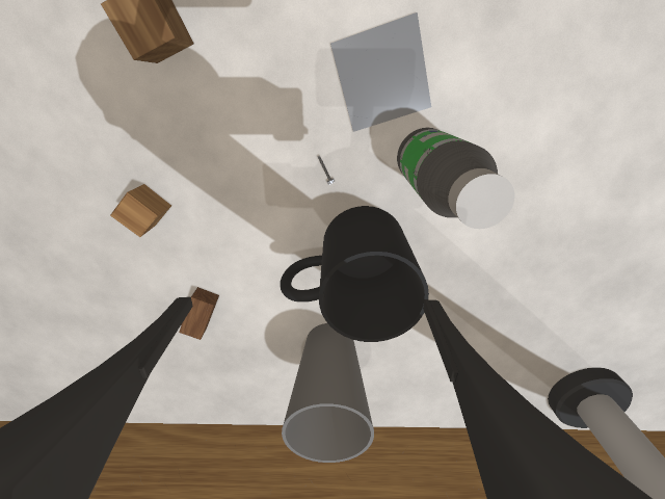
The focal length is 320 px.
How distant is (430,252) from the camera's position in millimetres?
327

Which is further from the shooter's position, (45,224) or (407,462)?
(407,462)

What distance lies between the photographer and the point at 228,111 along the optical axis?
270 mm

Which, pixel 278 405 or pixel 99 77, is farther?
pixel 278 405

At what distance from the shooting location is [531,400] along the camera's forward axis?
424 mm

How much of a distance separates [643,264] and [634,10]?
0.23 meters

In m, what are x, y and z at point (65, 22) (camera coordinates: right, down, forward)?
(-0.202, -0.172, 0.243)

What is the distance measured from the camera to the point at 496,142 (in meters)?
0.28

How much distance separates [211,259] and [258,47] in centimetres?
19.9

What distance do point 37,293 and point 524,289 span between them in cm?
53.3

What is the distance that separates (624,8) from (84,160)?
45.2 cm

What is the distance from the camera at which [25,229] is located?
0.32 meters

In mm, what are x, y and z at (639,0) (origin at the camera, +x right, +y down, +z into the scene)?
(224, -181, 234)

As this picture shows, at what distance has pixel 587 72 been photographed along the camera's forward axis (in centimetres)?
25.4

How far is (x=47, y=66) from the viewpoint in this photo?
0.26m

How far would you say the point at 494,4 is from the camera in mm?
235

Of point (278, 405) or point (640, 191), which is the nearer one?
point (640, 191)
